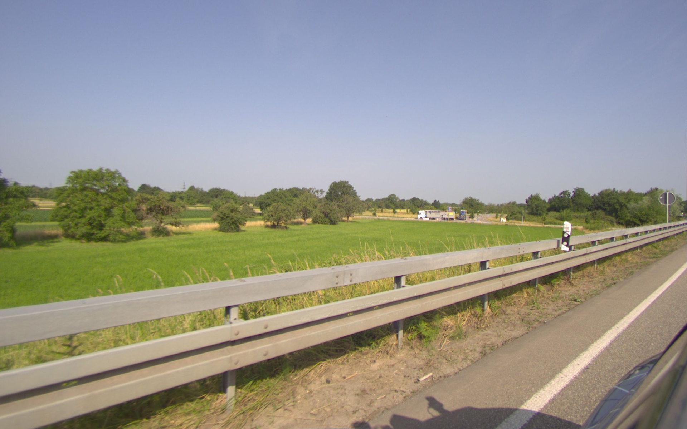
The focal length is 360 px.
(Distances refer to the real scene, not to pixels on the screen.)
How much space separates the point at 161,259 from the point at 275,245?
1632 centimetres

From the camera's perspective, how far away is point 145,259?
31.8 metres

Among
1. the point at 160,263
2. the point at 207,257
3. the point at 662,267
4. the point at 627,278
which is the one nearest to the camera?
the point at 627,278

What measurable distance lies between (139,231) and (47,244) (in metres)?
17.8

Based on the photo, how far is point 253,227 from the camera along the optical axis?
7958 centimetres

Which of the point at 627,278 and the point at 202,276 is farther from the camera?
the point at 202,276

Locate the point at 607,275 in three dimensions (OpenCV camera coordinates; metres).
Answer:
(6.58, 1.53, 8.72)

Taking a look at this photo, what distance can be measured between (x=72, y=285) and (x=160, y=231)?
3438cm

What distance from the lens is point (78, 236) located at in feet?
141

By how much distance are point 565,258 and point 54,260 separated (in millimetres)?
34915

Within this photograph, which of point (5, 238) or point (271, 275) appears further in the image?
point (5, 238)

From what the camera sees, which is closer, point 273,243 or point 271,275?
point 271,275

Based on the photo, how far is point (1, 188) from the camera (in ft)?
123

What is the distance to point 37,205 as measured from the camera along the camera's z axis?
3828 cm

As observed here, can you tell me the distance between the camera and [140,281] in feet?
77.2

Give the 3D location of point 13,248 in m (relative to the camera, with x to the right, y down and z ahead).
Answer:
(-33.38, 3.83, 36.45)

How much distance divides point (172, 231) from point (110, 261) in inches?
1401

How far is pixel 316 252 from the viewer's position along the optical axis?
134 ft

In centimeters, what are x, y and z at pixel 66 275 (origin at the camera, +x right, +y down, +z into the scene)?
(-1864, 425, 2424)

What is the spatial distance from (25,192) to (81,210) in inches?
299

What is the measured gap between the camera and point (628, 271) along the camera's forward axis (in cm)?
908

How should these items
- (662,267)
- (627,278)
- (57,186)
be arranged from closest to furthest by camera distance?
(627,278) < (662,267) < (57,186)

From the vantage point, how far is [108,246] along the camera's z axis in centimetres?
3983
